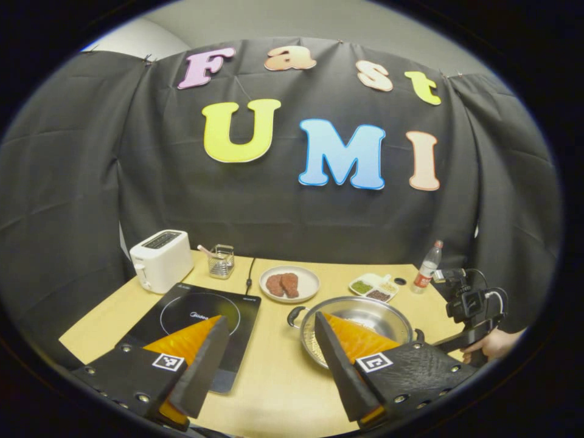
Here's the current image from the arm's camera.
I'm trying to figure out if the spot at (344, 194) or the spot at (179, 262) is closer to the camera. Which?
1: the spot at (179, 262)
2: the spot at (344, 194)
1: the spot at (179, 262)
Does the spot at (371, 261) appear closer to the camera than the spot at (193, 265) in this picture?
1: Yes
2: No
2: No
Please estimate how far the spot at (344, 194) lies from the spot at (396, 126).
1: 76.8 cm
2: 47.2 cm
2: 47.2 cm
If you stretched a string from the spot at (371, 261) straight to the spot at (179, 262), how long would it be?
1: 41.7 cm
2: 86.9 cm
2: 86.9 cm
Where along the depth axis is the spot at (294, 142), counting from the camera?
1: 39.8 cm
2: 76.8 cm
2: 76.8 cm
